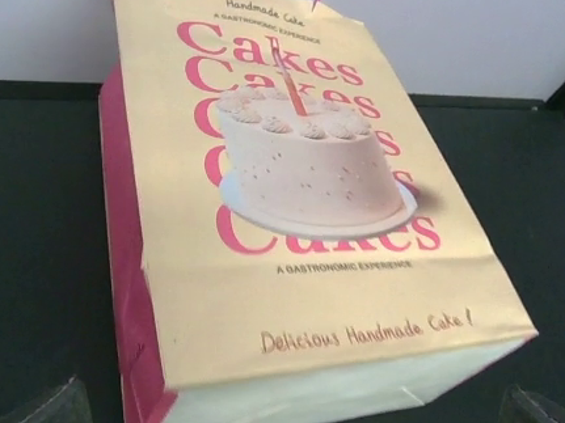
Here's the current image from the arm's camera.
Give me the depth of the spot at <464, 97>.
Answer:
Roughly 659 mm.
How far is the spot at <239, 325> from where the picture was taken?
Answer:
Looks like 218 mm.
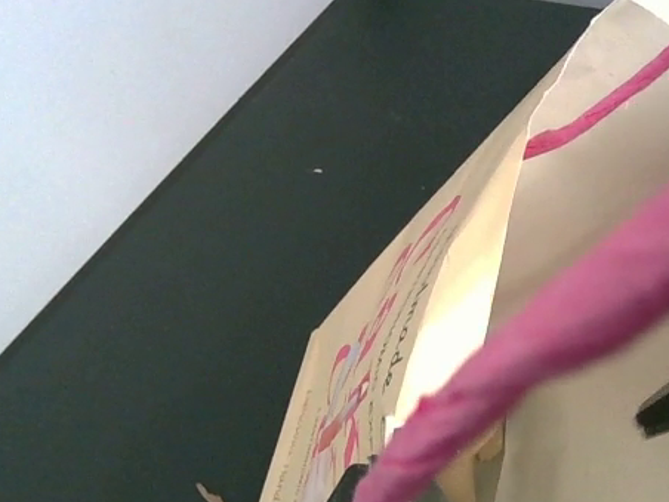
Give me the depth of the spot at <493, 94>.
Answer:
Roughly 579 mm.
How far is the spot at <9, 322> from where the picture was taken?
Answer:
Looks like 575 mm.
